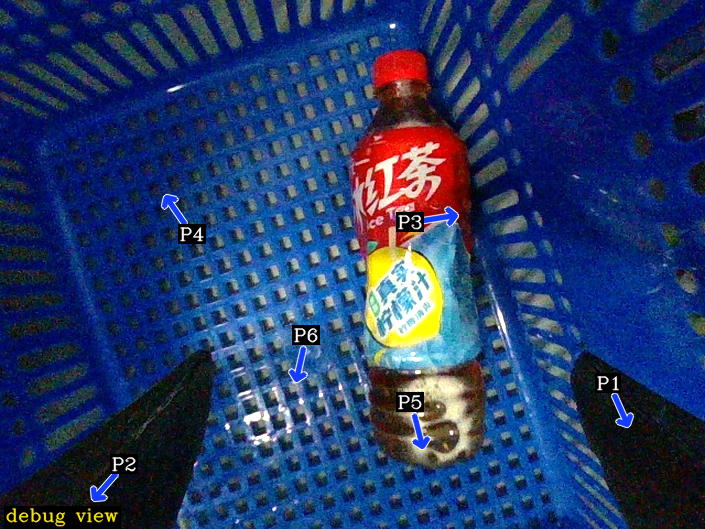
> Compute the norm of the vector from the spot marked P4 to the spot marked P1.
approximately 0.270 meters
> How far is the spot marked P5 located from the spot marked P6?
approximately 0.094 meters
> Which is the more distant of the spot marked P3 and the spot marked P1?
the spot marked P3
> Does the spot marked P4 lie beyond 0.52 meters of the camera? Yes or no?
no
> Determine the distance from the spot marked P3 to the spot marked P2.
approximately 0.200 meters
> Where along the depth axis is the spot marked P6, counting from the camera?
approximately 0.282 meters
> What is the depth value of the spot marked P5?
approximately 0.225 meters
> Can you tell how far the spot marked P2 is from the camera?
approximately 0.061 meters
